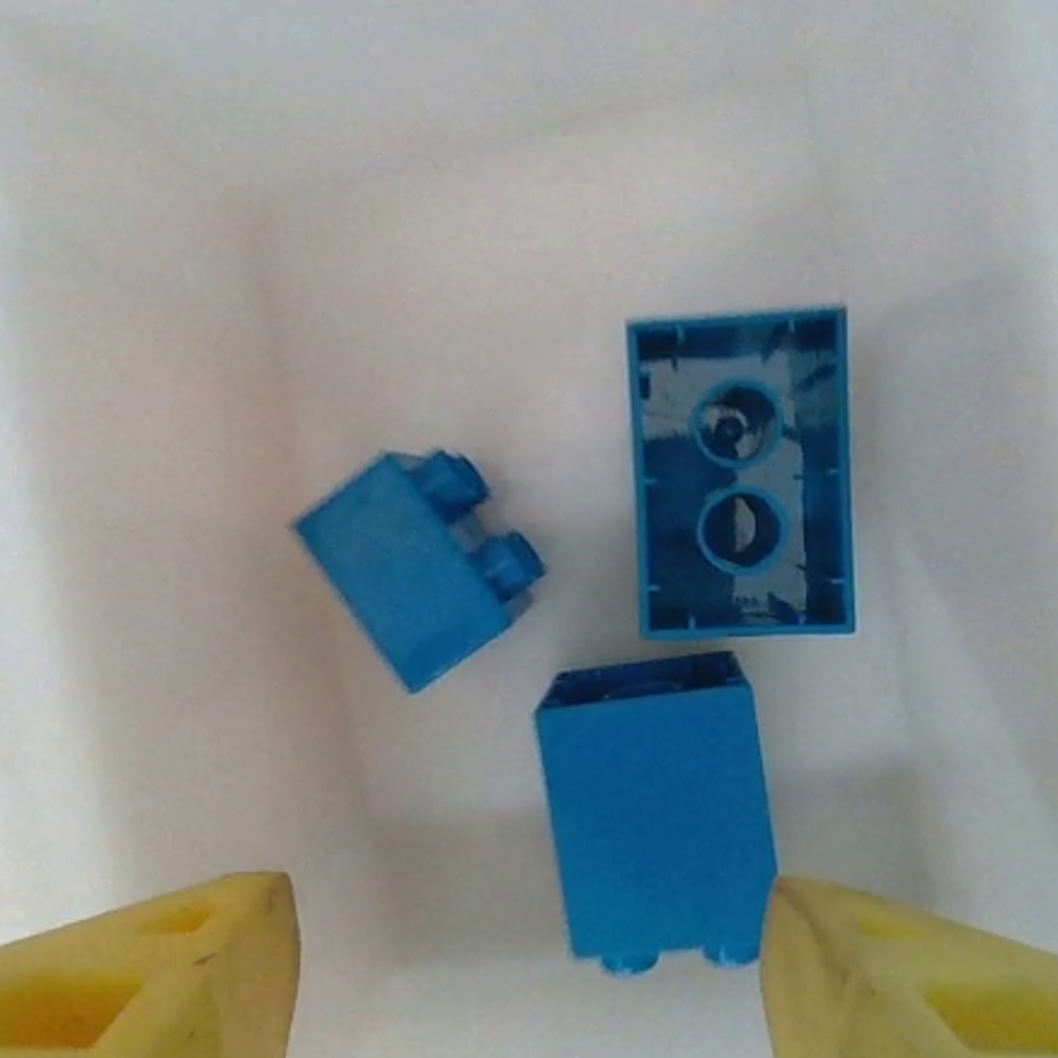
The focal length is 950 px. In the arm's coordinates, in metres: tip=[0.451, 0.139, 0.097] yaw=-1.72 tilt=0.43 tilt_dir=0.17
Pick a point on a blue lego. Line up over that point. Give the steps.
Blue lego: at (429, 582)
Going straight down, the gripper lands at: (573, 798)
Gap right in the picture ≈ -0.021 m
Gap up in the picture ≈ 0.031 m
Picture right, in the arm's axes = (cos(yaw), sin(yaw)) = (cos(-1.72), sin(-1.72)) = (-0.149, -0.989)
Picture up, in the arm's axes = (-sin(yaw), cos(yaw)) = (0.989, -0.149)
Move = gap right × picture right + gap up × picture up = -0.021 × (-0.149, -0.989) + 0.031 × (0.989, -0.149) = (0.034, 0.016) m
Target = tip + move = (0.451, 0.139) + (0.034, 0.016) = (0.485, 0.155) m
Length of the move = √(0.034² + 0.016²) = 0.038 m
Already lined up (within 0.02 m)? 0.038 ≥ 0.02, so no
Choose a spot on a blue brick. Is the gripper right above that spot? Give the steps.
Blue brick: at (650, 744)
Going straight down, the gripper lands at: (573, 798)
Gap right in the picture ≈ 0.010 m
Gap up in the picture ≈ 0.009 m
Picture right, in the arm's axes = (cos(yaw), sin(yaw)) = (cos(-1.72), sin(-1.72)) = (-0.149, -0.989)
Picture up, in the arm's axes = (-sin(yaw), cos(yaw)) = (0.989, -0.149)
Move = gap right × picture right + gap up × picture up = 0.010 × (-0.149, -0.989) + 0.009 × (0.989, -0.149) = (0.007, -0.011) m
Target = tip + move = (0.451, 0.139) + (0.007, -0.011) = (0.458, 0.128) m
Length of the move = √(0.007² + (-0.011)²) = 0.013 m
Lined up (within 0.02 m)? 0.013 < 0.02, so yes
